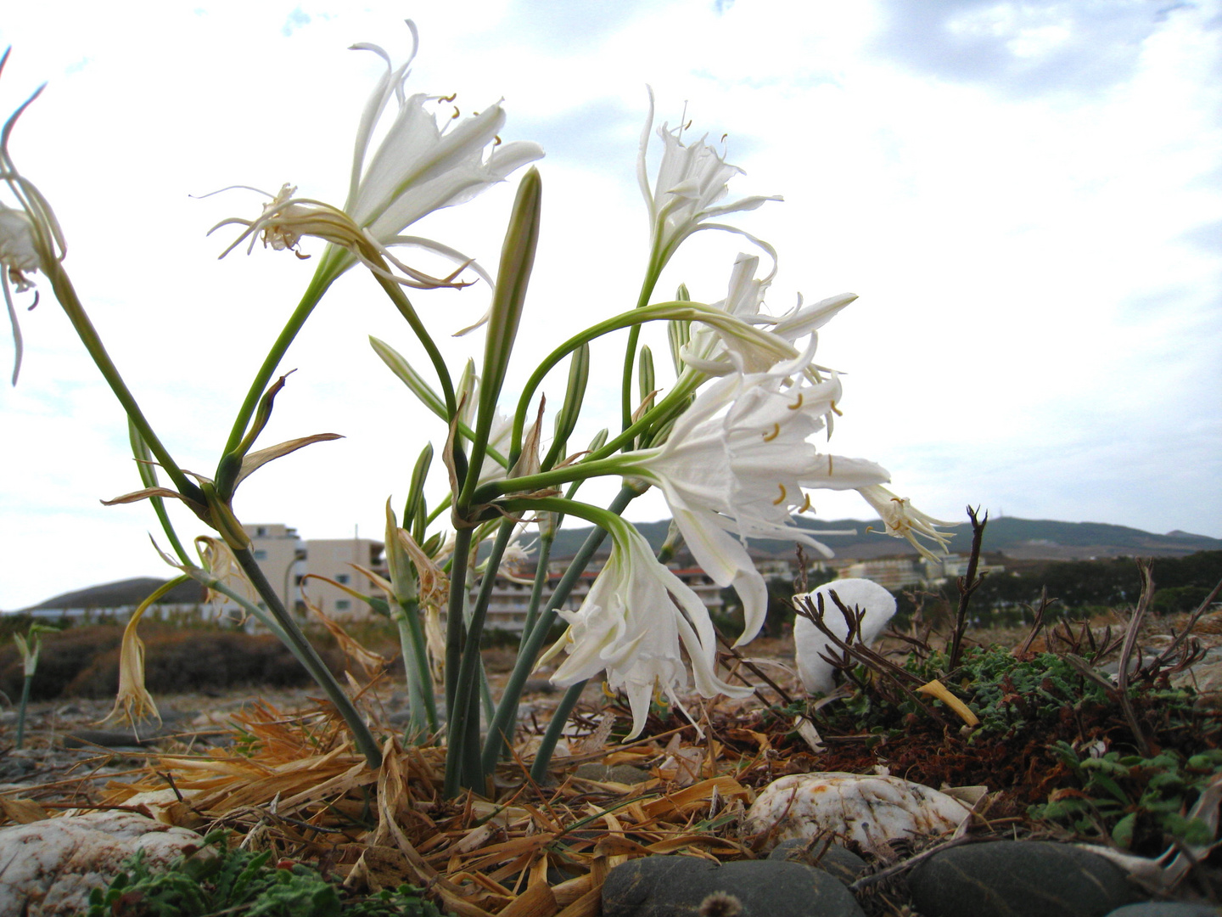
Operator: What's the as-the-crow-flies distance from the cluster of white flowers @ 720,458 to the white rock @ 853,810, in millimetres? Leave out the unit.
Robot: 235
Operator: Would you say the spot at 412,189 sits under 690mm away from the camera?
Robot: Yes.
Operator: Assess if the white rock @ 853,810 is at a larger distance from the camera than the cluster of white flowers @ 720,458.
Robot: Yes.
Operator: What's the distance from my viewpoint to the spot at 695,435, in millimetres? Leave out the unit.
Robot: 428
